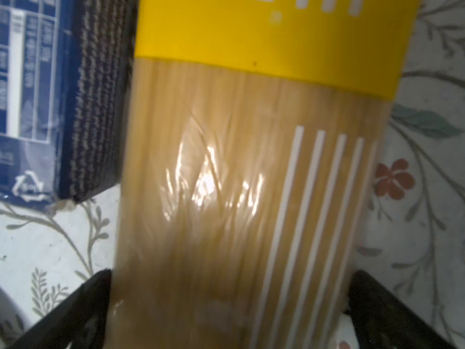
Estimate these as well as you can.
Operator: How far across, left or right, is the dark-blue box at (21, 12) from the jaws in m? Round it. Use signs: + is right.
Robot: -0.05
Operator: How far must you still advance to be level with the dark-blue box in m? Round it.
Robot: 0.01
Operator: Homework: given the wrist camera view, must the robot's hand move up or down to point directly at the dark-blue box?
Robot: up
